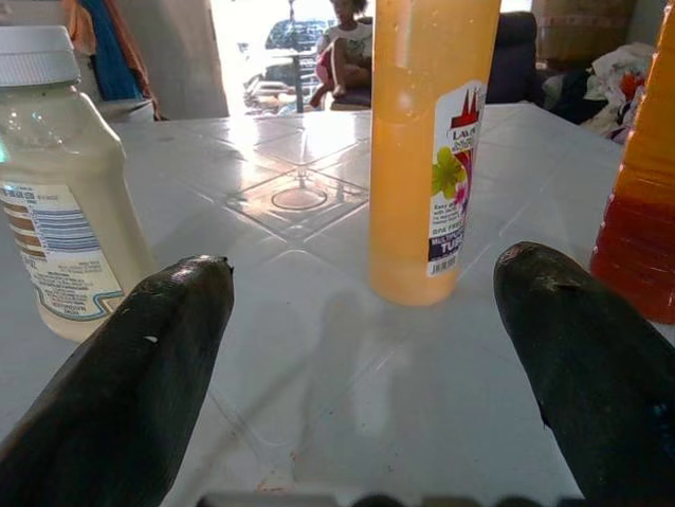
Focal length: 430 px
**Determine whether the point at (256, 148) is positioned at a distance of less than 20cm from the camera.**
No

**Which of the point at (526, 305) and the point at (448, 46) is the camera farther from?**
The point at (448, 46)

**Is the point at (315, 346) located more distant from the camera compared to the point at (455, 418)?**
Yes

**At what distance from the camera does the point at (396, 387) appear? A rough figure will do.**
Approx. 19cm

